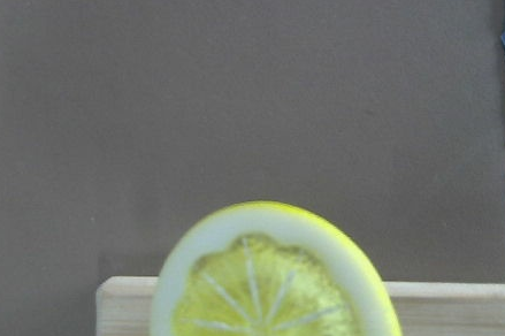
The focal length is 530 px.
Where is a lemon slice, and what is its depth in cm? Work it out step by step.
Position in the image: (265, 287)
Opposite edges: (158, 284), (382, 284)
Size in pixels = 382 - 158 = 224 px
Real size: about 5.4 cm
Distance from the camera = focal length * real size / size in pixels = 530 * 5.4 / 224 = 12.8 cm
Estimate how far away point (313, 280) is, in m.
0.124
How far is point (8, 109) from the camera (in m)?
0.233
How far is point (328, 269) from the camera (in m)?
0.124
